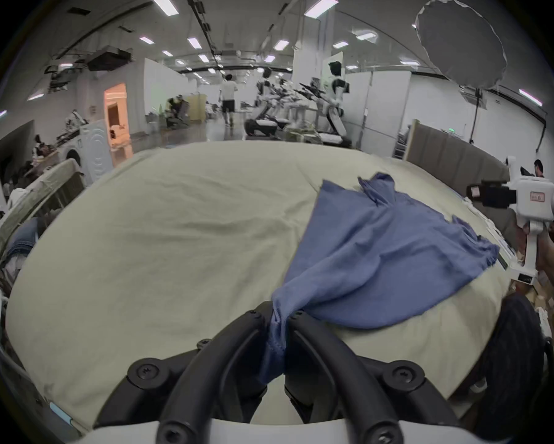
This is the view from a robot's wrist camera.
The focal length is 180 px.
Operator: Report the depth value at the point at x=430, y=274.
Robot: ~19.1 centimeters
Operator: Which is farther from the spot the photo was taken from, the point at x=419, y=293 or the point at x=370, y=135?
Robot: the point at x=370, y=135
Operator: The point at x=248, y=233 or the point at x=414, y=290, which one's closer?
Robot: the point at x=414, y=290
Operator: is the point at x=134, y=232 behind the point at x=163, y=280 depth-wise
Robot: yes
